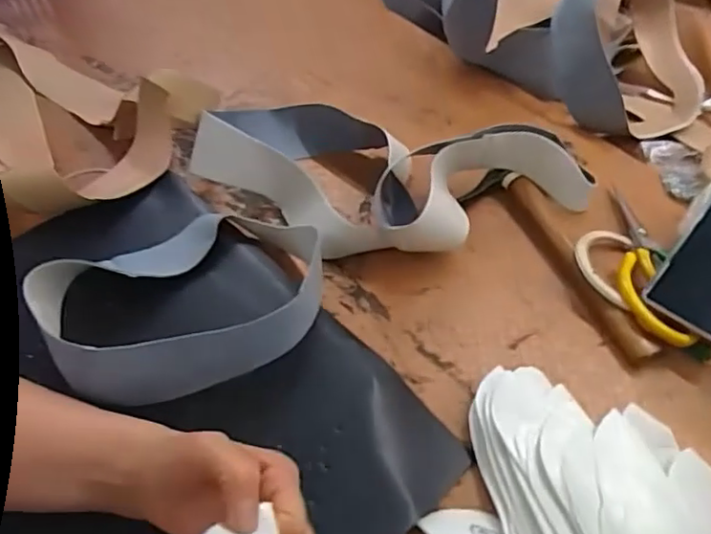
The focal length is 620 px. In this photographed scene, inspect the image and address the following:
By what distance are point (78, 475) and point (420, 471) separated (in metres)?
0.228

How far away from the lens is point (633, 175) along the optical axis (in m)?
0.687

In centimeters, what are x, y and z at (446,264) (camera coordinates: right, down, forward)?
(8.4, -0.2, 56.9)

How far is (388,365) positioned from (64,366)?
0.777ft

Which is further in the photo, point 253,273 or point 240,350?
point 253,273

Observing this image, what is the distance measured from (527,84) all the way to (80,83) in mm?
515

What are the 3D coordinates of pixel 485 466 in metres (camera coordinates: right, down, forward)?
(0.095, 0.146, 0.451)

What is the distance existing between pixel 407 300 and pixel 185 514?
0.258m

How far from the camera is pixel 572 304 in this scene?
550 millimetres

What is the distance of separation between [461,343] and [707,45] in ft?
1.894

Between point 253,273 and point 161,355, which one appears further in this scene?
point 253,273

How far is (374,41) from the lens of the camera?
0.813 metres

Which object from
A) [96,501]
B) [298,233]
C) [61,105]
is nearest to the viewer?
[96,501]

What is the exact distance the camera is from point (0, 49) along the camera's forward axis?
2.360ft

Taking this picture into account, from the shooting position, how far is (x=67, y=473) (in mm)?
384

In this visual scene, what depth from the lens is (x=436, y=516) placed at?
1.403 feet

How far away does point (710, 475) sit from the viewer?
1.408 ft

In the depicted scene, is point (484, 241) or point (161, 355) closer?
point (161, 355)

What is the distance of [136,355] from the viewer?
1.371 feet

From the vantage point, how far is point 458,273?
0.564m

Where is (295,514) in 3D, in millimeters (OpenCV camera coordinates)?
(-33, 138, 345)

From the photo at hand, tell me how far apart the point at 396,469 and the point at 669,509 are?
183 millimetres

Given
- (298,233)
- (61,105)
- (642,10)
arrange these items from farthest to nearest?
(642,10), (61,105), (298,233)
